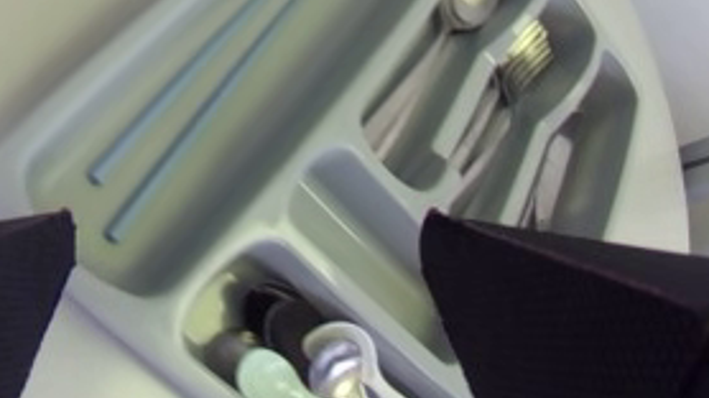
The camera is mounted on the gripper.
- Does the point at (552, 297) appear deeper in the image than the point at (348, 93)?
= no
- Let me know the depth of the point at (279, 195). (Unit: centimetres) Just the number.
= 22.8
- Quick one: how much further out is the point at (496, 24) than the point at (36, 19)? (Unit: centimetres) Just the number.
= 14.7
- Farther one, the point at (539, 325) or the point at (302, 70)?
= point at (302, 70)
